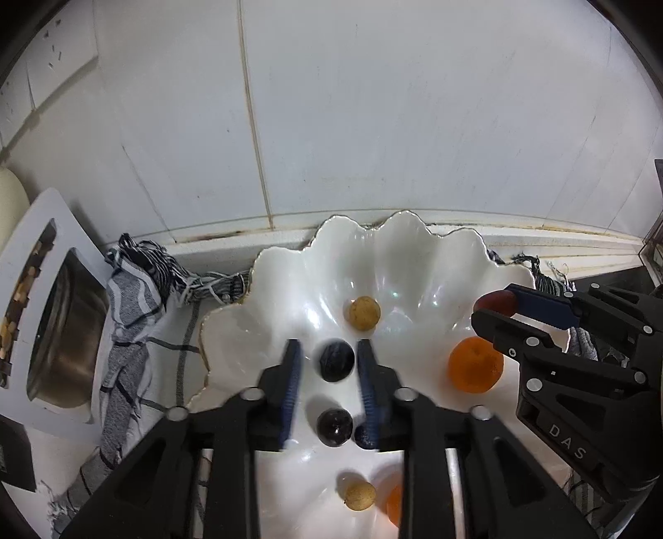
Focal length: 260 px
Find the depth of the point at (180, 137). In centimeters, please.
14.1 cm

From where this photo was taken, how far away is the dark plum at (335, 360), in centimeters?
10.6 cm

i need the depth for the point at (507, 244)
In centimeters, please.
25.3 cm

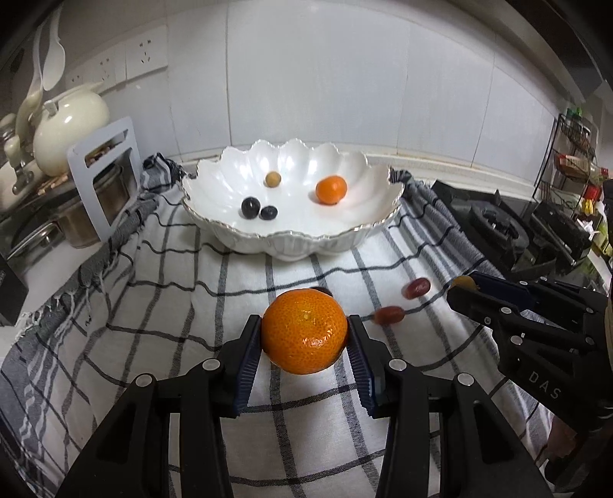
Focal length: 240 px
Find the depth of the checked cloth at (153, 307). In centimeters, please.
20.9 cm

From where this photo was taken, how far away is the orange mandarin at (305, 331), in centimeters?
10.0 cm

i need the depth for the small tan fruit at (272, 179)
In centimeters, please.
36.6 cm

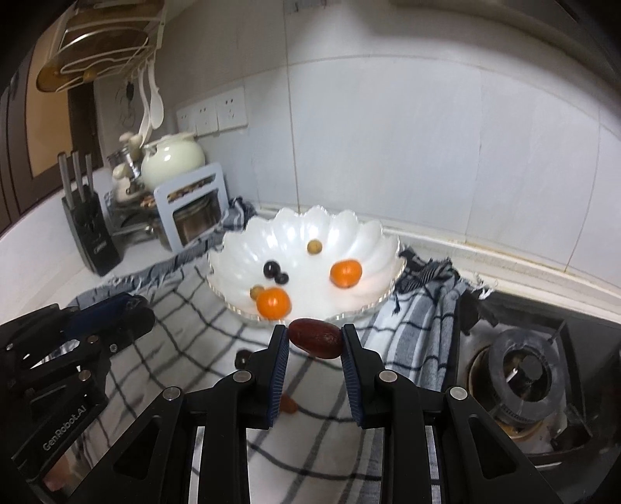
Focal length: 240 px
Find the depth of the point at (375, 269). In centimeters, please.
36.5 cm

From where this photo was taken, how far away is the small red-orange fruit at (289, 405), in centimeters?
21.0 cm

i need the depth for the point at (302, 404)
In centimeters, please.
21.8 cm

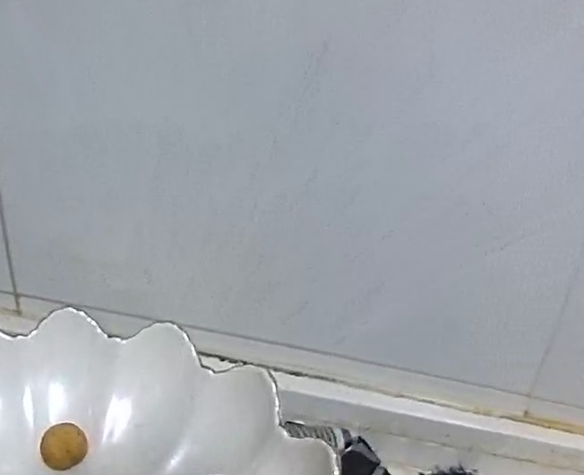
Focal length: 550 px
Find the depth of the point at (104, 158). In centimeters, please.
28.8 cm

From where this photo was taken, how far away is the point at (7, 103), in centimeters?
28.0 cm

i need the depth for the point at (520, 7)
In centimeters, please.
22.6 cm

